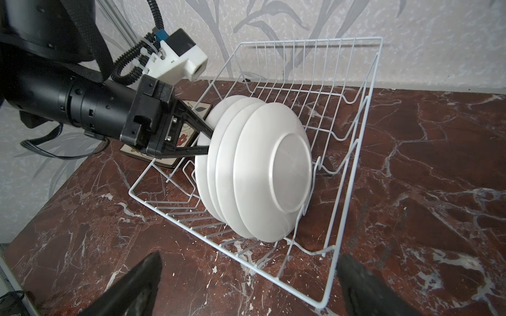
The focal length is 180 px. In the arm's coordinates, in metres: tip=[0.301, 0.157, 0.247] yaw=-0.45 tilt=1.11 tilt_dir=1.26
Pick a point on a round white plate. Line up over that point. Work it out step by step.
Round white plate: pixel (273, 155)
Where the gripper would land: (285, 283)
Offset right in the picture ≈ 0.014 m (as if seen from straight overhead; perspective puts the point's pixel left of the landing spot)
Offset up in the picture ≈ 0.125 m
Picture right, in the arm's axes = (cos(yaw), sin(yaw)) = (cos(-0.45), sin(-0.45)) = (0.900, -0.435)
Picture up, in the arm's axes = (-sin(yaw), cos(yaw)) = (0.435, 0.900)
Move = offset right × picture right + offset up × picture up = 0.014 × (0.900, -0.435) + 0.125 × (0.435, 0.900) = (0.067, 0.106) m
Target = tip + move = (0.301, 0.157) + (0.067, 0.106) = (0.368, 0.263) m
Distance to move = √(0.067² + 0.106²) = 0.125 m
Lined up already (within 0.02 m)? 0.125 ≥ 0.02, so no
